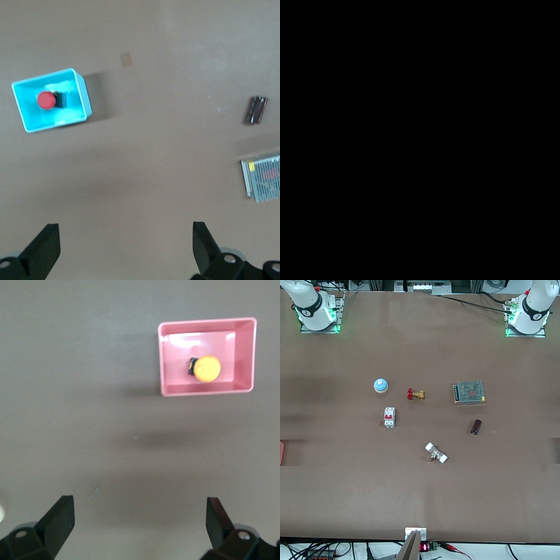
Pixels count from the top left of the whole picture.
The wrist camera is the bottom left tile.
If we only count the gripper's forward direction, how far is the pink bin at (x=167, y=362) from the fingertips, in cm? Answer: Roughly 26.3 centimeters ahead of the tips.
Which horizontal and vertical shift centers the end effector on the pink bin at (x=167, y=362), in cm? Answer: The offset is 3.2 centimeters to the right and 13.6 centimeters up.
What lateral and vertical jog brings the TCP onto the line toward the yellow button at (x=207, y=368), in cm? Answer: Shift 8.7 centimeters to the right and 11.7 centimeters up.
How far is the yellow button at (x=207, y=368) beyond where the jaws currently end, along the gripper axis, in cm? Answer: 18.5 centimeters in the pointing direction.
